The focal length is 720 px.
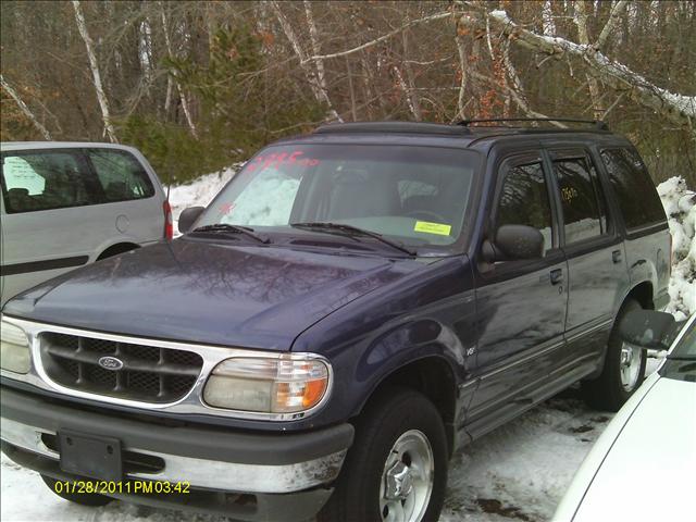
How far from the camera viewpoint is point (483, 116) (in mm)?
10203

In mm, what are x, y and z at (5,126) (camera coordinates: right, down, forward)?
(-10320, -4053, 21812)

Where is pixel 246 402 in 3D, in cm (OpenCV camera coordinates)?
(-37, 51, 260)

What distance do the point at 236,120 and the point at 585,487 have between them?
13191mm

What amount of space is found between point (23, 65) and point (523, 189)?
861 inches

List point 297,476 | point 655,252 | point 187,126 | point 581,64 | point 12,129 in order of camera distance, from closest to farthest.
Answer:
point 297,476
point 655,252
point 581,64
point 187,126
point 12,129

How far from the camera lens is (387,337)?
2.87m

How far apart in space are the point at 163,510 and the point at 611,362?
3107mm

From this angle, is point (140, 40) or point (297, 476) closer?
point (297, 476)

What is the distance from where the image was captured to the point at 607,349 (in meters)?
4.90

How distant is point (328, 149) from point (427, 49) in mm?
8259

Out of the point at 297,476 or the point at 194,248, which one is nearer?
the point at 297,476

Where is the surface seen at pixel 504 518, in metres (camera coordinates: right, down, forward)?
(0.76, 1.25, 3.52)

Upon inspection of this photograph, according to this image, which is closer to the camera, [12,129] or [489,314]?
[489,314]

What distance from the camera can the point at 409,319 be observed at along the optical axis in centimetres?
300

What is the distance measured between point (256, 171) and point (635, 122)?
22.9ft

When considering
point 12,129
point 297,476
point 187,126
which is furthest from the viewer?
point 12,129

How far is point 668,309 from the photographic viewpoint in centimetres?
726

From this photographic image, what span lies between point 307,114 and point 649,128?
7.00m

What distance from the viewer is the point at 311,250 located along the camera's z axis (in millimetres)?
3492

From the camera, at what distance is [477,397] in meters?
3.49

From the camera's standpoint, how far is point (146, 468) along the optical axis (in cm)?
272

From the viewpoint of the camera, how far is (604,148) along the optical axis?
5023 millimetres
